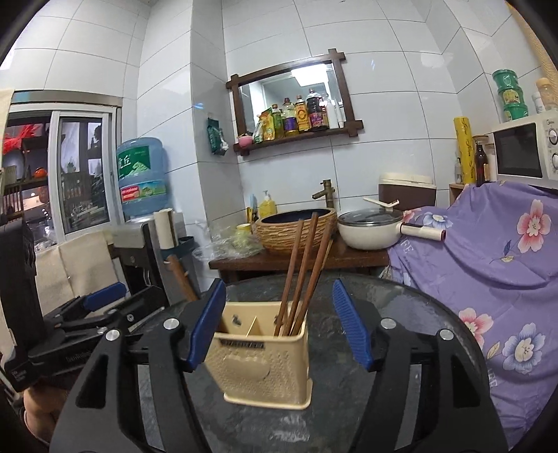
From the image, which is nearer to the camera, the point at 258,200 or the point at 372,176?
the point at 372,176

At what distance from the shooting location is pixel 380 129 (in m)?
1.01

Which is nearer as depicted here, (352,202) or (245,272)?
(245,272)

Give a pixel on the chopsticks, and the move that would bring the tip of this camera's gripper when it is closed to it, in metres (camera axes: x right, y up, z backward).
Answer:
[300,275], offset (0.023, -0.020, -0.103)

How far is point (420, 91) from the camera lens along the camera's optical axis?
86.3cm

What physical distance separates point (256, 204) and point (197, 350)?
4.215ft

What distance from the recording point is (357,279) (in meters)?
0.60

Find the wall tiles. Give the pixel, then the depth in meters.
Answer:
(384, 115), 0.987 meters

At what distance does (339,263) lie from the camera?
772 millimetres

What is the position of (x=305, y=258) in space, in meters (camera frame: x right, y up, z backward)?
(0.029, -0.036, -0.230)

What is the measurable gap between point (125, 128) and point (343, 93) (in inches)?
52.05

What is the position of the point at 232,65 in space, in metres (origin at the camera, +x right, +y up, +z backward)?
(-0.327, 1.126, -1.181)

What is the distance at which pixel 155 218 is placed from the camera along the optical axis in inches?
32.54

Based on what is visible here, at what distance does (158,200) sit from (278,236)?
0.62 meters

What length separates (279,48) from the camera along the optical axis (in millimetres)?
1059

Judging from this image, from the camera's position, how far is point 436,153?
3.046 ft

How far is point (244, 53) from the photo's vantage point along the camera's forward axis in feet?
3.72

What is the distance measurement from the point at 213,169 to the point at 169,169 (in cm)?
25.1

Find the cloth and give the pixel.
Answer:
(495, 251)

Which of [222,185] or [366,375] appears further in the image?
[222,185]
